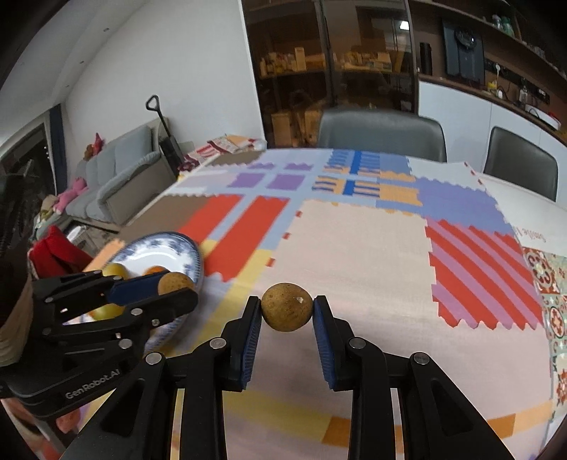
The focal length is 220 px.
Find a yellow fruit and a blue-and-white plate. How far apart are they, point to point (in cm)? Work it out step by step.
Yellow fruit: at (286, 304), depth ≈ 10.4 cm
Blue-and-white plate: at (174, 251), depth ≈ 28.0 cm
Offset in the image plane ≈ 16.0 cm
Depth offset = 28.0 − 10.4 = 17.6 cm
Straight-line distance = √(offset in the image plane² + depth offset²) = √(16.0² + 17.6²) = 23.8 cm
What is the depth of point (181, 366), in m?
0.067
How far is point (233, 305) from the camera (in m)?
0.214
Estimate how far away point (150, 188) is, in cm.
169.2
